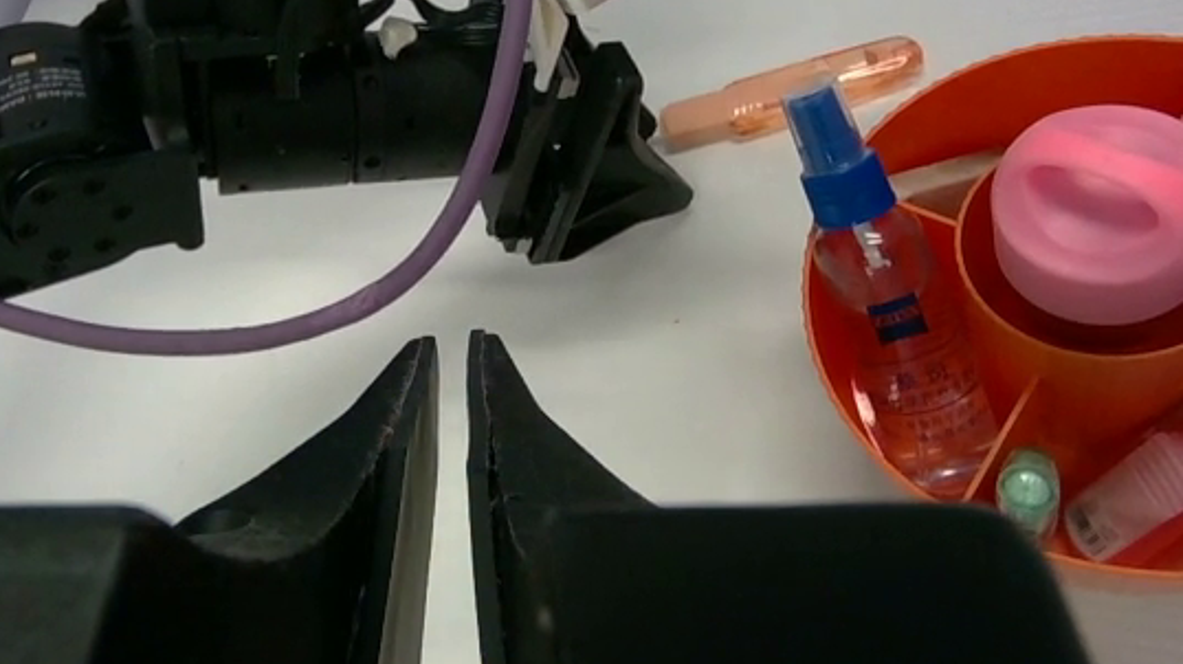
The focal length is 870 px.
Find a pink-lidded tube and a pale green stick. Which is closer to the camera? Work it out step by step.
Pink-lidded tube: at (1096, 209), depth ≈ 17.2 cm
Pale green stick: at (1025, 482), depth ≈ 19.8 cm
Depths: 17.2 < 19.8
Answer: pink-lidded tube
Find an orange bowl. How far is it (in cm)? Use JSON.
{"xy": [1041, 82], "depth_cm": 25.7}
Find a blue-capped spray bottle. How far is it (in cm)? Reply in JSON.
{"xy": [887, 324], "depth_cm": 24.5}
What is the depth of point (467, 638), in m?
0.365
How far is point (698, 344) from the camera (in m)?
0.368
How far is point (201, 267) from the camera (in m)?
0.549
